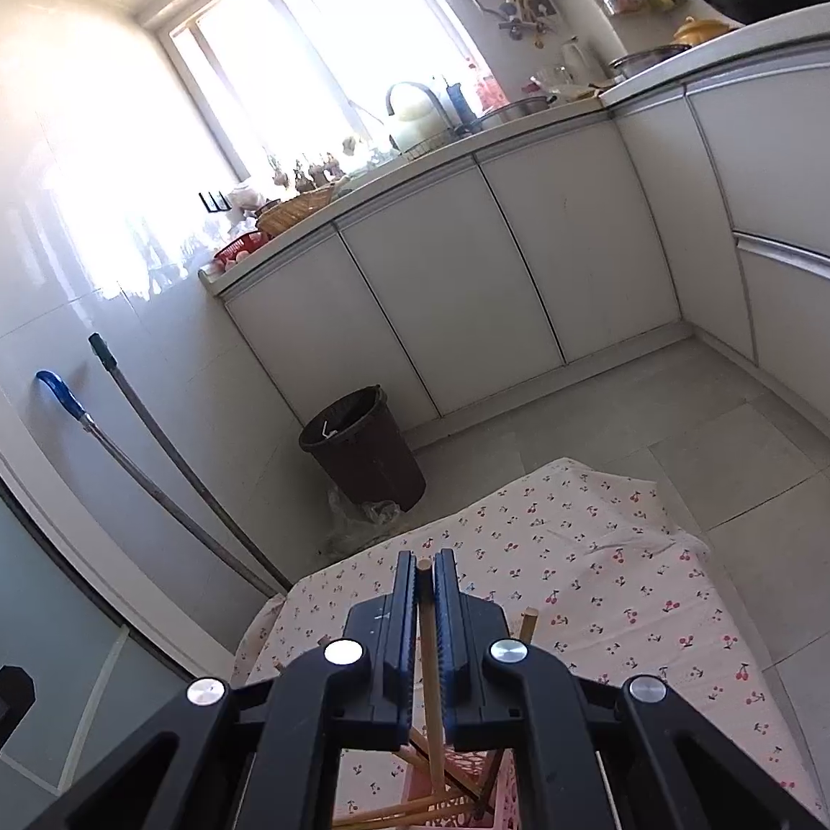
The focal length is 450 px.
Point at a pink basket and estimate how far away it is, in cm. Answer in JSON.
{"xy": [500, 823], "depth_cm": 20.1}
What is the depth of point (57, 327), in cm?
56.5
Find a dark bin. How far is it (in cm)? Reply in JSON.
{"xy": [356, 443], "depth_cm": 104.4}
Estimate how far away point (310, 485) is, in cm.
124.9
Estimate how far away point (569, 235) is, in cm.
101.9
